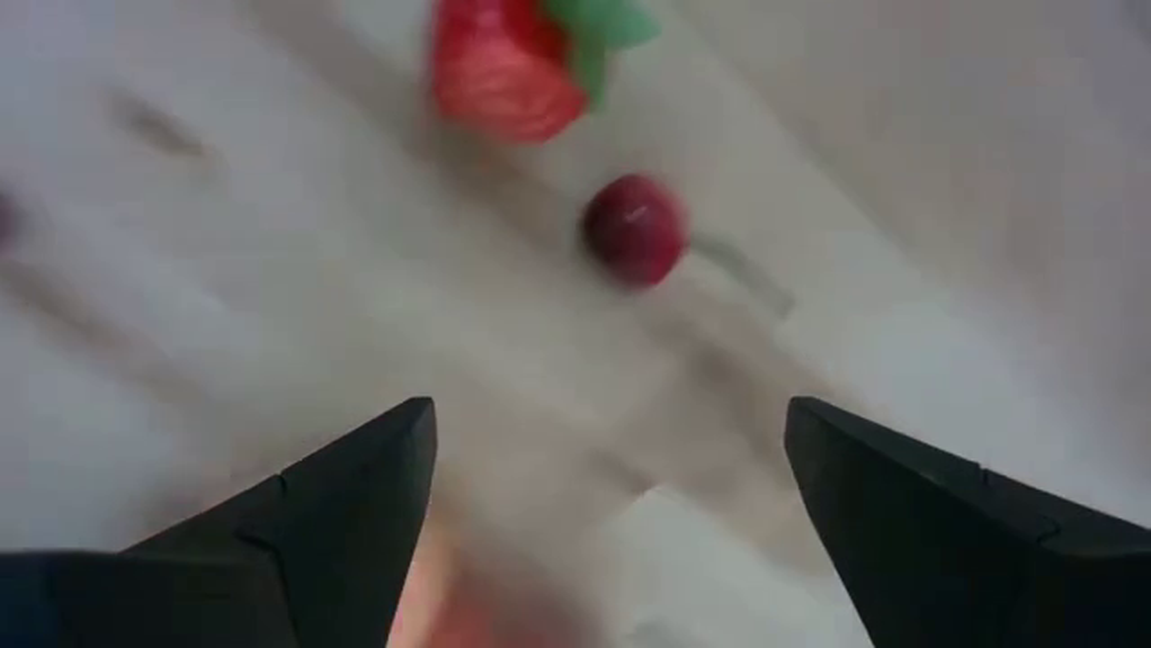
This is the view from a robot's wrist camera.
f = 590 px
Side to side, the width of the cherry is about 23 millimeters.
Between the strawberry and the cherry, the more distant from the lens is the cherry.
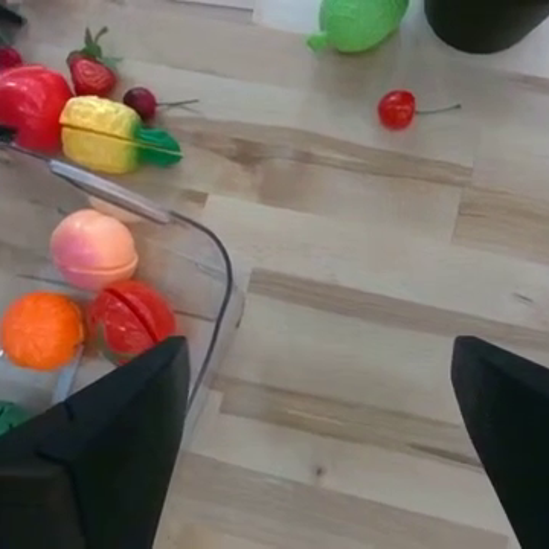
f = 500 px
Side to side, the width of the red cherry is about 25 millimeters.
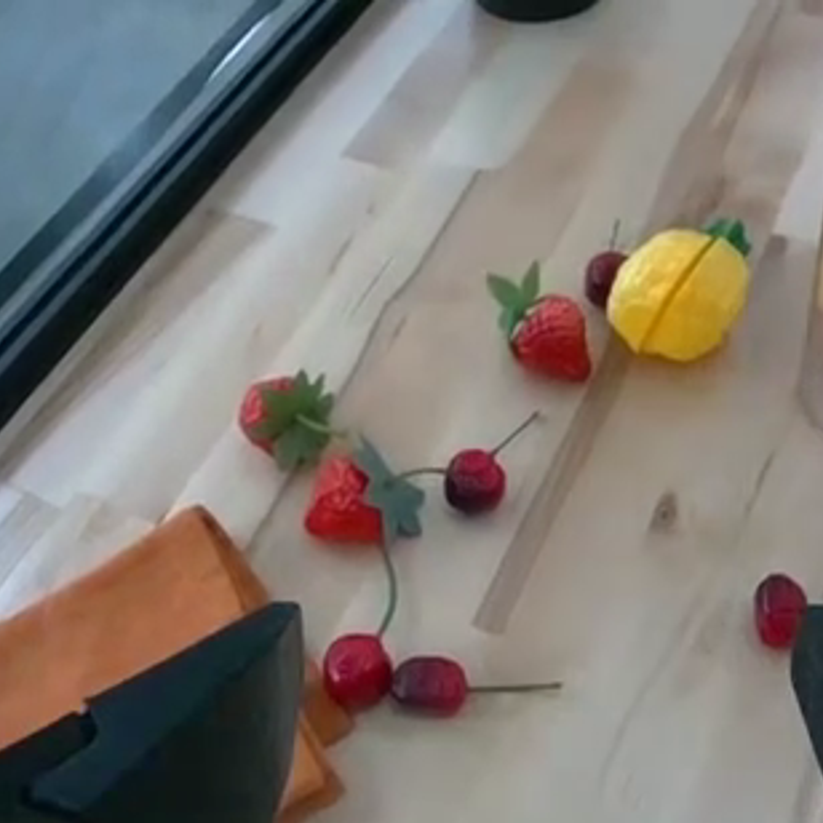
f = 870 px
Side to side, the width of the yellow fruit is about 53 millimeters.
